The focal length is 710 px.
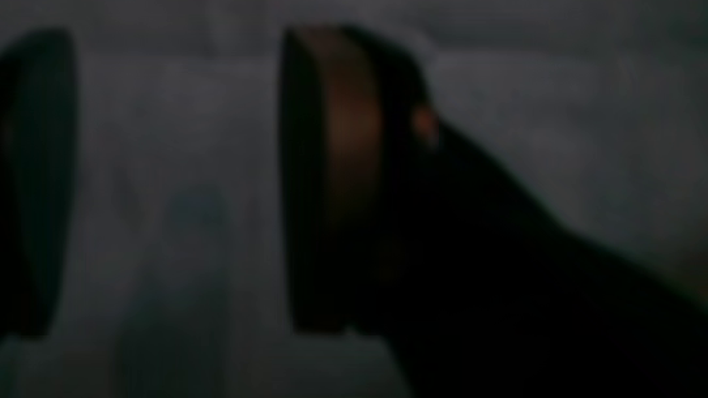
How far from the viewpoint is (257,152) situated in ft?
0.513

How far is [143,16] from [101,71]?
1.5 cm

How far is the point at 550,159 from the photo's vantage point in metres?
0.166

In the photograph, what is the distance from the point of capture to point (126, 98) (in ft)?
0.491

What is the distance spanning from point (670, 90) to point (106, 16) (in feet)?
0.399

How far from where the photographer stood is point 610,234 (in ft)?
0.560

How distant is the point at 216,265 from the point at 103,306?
1.10 inches

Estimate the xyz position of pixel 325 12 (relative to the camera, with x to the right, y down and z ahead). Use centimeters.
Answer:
(-0.6, -4.0, 15.2)

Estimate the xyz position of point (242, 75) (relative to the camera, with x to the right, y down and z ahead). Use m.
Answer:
(-0.025, -0.027, 0.152)

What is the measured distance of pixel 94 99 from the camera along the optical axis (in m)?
0.149

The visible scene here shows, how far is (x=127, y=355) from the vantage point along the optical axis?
0.162m

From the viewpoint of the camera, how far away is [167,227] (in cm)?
15.7

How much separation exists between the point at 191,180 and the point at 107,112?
0.024m

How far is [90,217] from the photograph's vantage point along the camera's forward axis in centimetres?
15.4

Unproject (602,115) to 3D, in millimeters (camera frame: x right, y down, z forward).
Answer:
(51, -18, 165)

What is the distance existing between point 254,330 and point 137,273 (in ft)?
0.098

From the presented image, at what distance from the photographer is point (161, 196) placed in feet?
0.510

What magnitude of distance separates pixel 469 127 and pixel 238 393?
80mm
